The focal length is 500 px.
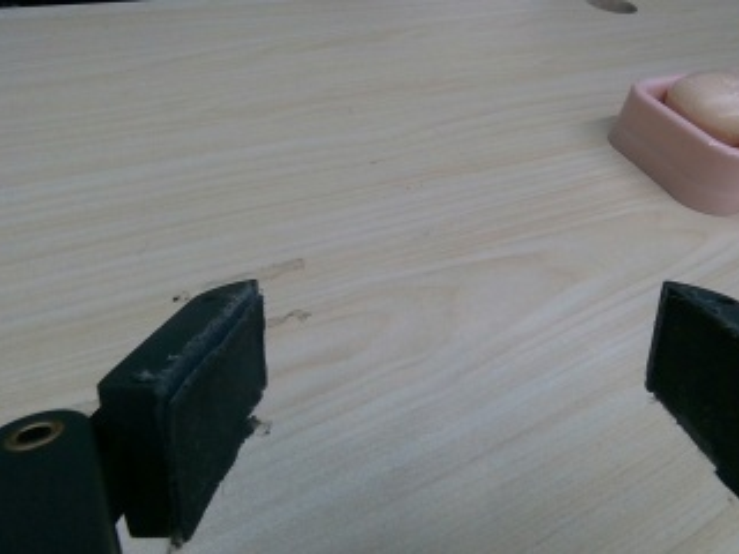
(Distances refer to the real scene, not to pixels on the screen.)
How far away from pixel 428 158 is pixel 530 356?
5.08 inches

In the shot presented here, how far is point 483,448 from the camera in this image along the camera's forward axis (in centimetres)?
15.5

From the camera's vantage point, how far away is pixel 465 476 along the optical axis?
0.149 meters

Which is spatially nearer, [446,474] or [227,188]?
[446,474]

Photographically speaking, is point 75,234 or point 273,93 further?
point 273,93

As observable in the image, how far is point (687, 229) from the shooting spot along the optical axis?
0.232 meters

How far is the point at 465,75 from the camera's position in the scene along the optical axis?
33.6cm

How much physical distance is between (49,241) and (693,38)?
0.495m

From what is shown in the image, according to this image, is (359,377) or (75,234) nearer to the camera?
(359,377)

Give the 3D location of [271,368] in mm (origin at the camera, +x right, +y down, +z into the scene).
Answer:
(-33, 31, 175)

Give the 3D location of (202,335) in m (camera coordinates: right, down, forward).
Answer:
(-0.024, 0.009, 0.075)

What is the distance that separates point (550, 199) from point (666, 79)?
0.113 metres

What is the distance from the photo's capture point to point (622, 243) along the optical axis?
22.4 cm

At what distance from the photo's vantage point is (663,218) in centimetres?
23.7

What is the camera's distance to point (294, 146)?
0.268 meters

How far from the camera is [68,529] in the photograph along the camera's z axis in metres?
0.049

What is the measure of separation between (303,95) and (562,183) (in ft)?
0.527

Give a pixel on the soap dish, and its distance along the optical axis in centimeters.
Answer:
(735, 162), 22.4 centimeters
